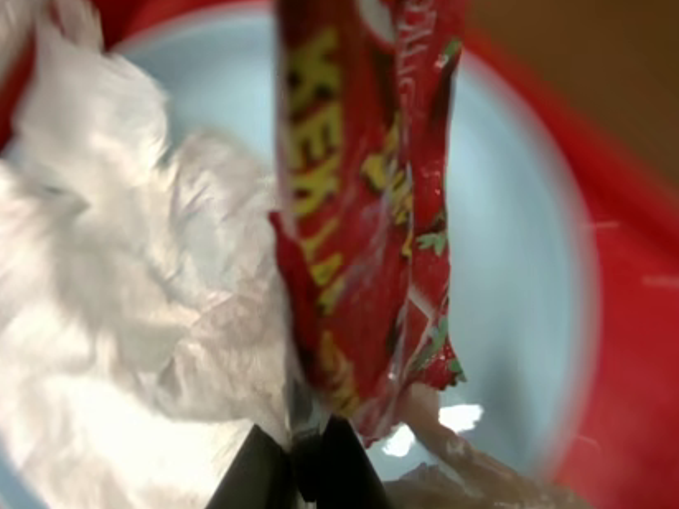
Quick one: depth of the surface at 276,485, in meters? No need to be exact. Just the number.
0.07
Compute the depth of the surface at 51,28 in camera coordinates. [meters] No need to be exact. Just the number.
0.13
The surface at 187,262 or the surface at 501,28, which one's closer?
surface at 187,262
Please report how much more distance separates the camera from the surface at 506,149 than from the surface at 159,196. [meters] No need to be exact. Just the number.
0.03
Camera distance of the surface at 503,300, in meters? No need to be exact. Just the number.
0.18
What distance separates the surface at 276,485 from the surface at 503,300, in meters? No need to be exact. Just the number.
0.13
